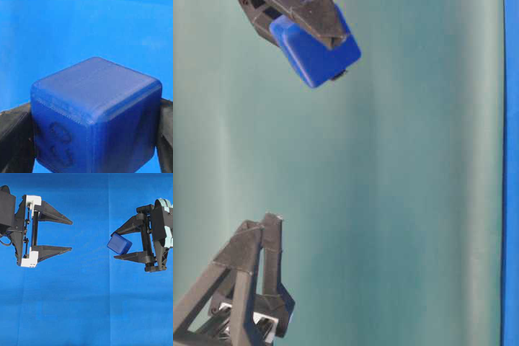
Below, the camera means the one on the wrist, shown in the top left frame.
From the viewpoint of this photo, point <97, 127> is 120 millimetres away.
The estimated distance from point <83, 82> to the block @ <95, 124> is 25 millimetres.
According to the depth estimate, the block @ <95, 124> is 120 millimetres from the camera.
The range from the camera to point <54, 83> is 139 millimetres.
